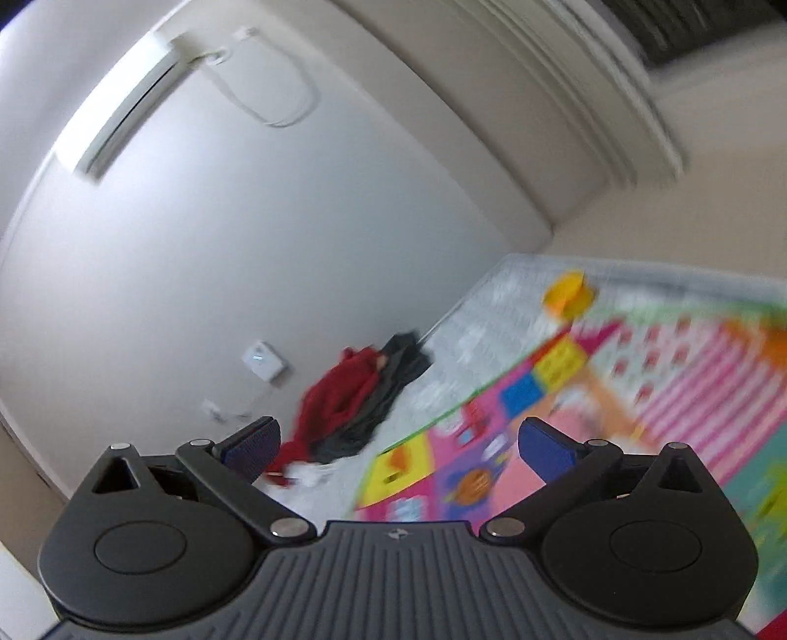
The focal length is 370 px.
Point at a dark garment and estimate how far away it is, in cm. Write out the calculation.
Position in the image: (408, 361)
Opposite edges: (321, 463), (417, 342)
Size in pixels = √((417 − 321)² + (463 − 342)²) = 154 px
True size ≈ 53.9 cm
Depth = focal length × true size ÷ size in pixels = 370 × 53.9 ÷ 154 = 129.5 cm
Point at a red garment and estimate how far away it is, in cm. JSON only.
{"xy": [334, 400], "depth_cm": 125.6}
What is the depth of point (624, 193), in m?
1.283
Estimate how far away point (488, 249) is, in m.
1.531
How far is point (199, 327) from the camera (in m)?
1.499
